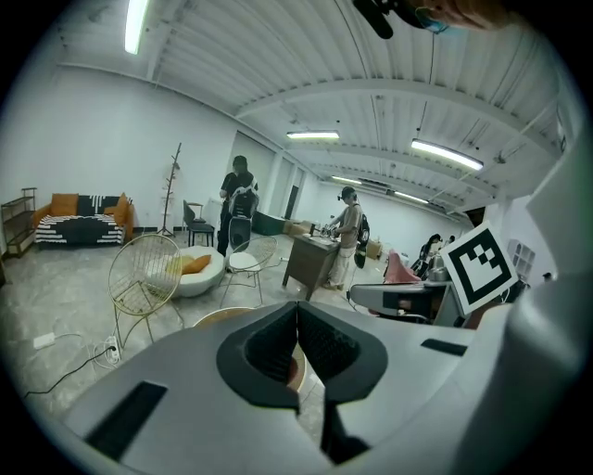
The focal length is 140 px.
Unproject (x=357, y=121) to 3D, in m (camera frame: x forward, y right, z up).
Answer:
(1.970, 1.096, 2.000)

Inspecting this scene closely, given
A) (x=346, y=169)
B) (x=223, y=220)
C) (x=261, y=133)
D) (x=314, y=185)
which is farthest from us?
(x=314, y=185)

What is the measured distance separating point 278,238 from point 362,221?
260.1cm

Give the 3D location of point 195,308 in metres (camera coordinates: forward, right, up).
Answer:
(1.067, -0.945, -0.696)

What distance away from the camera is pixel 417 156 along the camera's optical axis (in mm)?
2137

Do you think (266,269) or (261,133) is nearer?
(266,269)

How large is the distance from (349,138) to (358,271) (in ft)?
10.21

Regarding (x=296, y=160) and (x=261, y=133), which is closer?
(x=261, y=133)

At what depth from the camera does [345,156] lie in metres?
3.63

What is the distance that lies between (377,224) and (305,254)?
4.51m

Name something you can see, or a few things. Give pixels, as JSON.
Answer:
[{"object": "sofa", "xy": [79, 224]}, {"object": "wire chair", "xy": [144, 279]}]

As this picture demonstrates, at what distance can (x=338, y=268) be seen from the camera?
2.01 metres

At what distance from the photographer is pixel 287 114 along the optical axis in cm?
233.7

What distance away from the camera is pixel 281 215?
5.29 m

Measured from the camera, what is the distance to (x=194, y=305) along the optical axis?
109.3cm

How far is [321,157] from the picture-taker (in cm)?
427.8

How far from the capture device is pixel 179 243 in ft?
6.68

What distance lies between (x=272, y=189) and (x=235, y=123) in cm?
217.9
